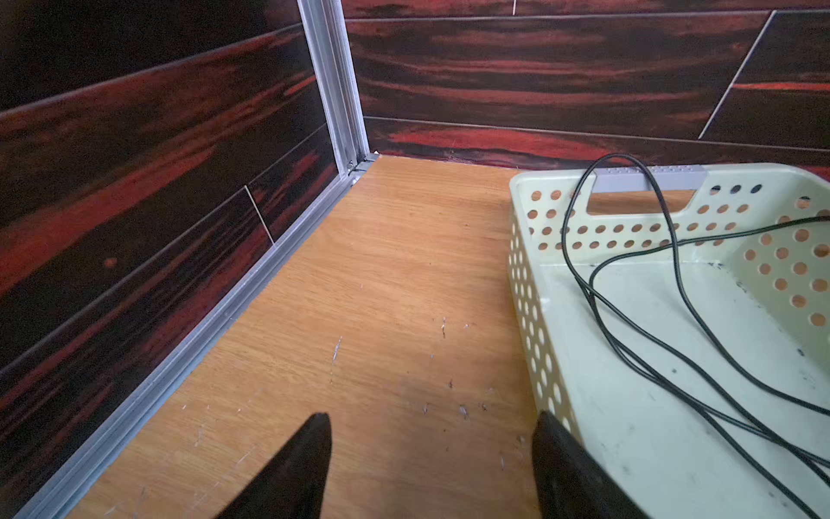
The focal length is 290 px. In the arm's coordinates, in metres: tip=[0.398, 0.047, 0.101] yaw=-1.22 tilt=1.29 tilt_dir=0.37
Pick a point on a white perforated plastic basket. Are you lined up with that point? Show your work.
White perforated plastic basket: at (756, 280)
Spot straight below the gripper: (433, 500)
Error right in the picture ≈ 0.260 m
Error up in the picture ≈ 0.124 m
Picture right, in the arm's axes = (cos(yaw), sin(yaw)) = (cos(-1.22), sin(-1.22)) = (0.344, -0.939)
Picture up, in the arm's axes = (-sin(yaw), cos(yaw)) = (0.939, 0.344)
Move = error right * picture right + error up * picture up = 0.260 * (0.344, -0.939) + 0.124 * (0.939, 0.344) = (0.206, -0.201) m
New position = tip + move = (0.398, 0.047) + (0.206, -0.201) = (0.604, -0.154) m
Length of the move = sqrt(0.206^2 + (-0.201)^2) = 0.288 m
Lined up (within 0.02 m)? 0.288 >= 0.02, so no
